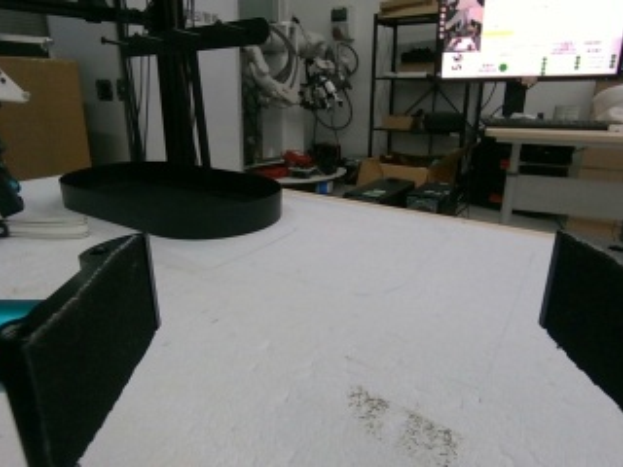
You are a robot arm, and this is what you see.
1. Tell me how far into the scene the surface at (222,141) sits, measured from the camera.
I'd estimate 211 centimeters.
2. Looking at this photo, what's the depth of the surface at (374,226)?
Estimated at 41 centimeters.
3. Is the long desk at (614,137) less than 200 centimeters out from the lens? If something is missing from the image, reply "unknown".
Yes
